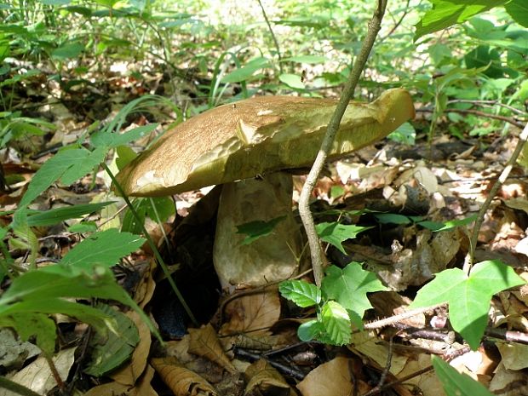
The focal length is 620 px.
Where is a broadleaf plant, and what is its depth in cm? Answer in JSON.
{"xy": [468, 295], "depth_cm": 34.1}
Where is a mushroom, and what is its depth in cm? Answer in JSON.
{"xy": [257, 168], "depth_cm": 40.8}
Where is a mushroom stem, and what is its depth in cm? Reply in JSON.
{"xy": [266, 247], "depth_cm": 49.0}
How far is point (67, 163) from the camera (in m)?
0.393
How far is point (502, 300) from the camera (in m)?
0.454
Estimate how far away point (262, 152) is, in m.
0.401
